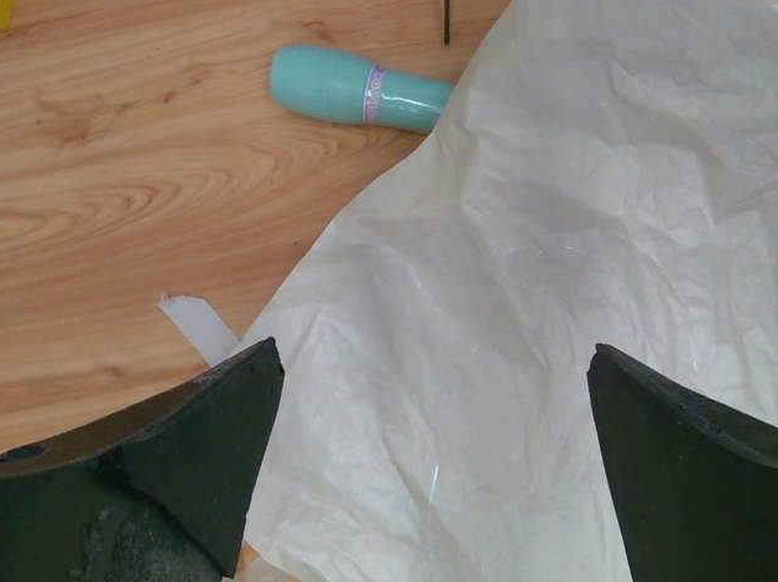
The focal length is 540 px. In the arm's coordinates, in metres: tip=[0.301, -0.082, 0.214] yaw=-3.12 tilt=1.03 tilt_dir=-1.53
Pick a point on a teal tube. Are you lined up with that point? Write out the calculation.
Teal tube: pixel (330, 84)
Where the gripper would land, going straight down: (444, 358)
Offset right in the image ≈ -0.071 m
Offset up in the image ≈ 0.167 m
Image right, in the arm's axes = (cos(yaw), sin(yaw)) = (cos(-3.12), sin(-3.12)) = (-1.000, -0.022)
Image up, in the arm's axes = (-sin(yaw), cos(yaw)) = (0.022, -1.000)
Move = offset right × image right + offset up × image up = -0.071 × (-1.000, -0.022) + 0.167 × (0.022, -1.000) = (0.075, -0.165) m
New position = tip + move = (0.301, -0.082) + (0.075, -0.165) = (0.376, -0.247) m
Length of the move = √(0.075² + (-0.165)²) = 0.181 m
Lined up (within 0.02 m)? 0.181 ≥ 0.02, so no
